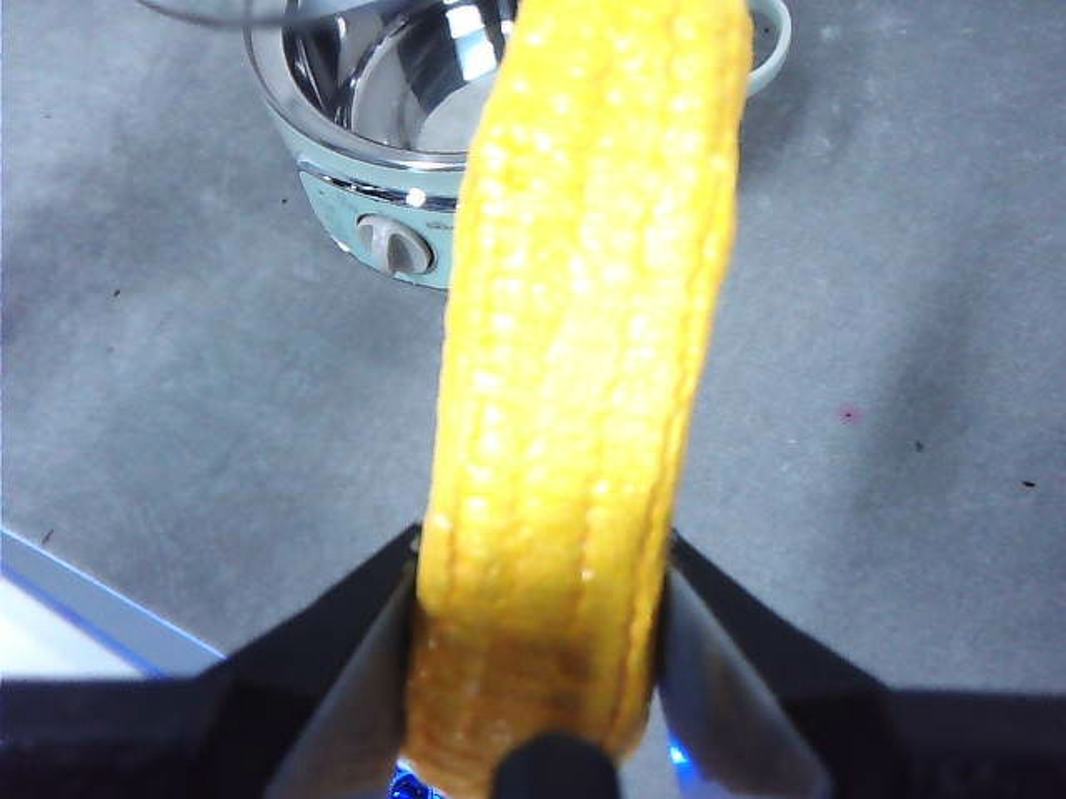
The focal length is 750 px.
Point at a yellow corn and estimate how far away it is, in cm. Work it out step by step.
Position in the image: (593, 232)
Edge pixels: (442, 382), (690, 409)
Apparent span = sqrt((690 - 442)**2 + (409 - 382)**2) = 249 px
Physical span ~ 3.3 cm
Depth = focal length * physical span / apparent span = 750 * 3.3 / 249 = 9.9 cm
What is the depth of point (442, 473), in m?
0.102
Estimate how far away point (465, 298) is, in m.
0.097
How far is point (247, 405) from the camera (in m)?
0.444
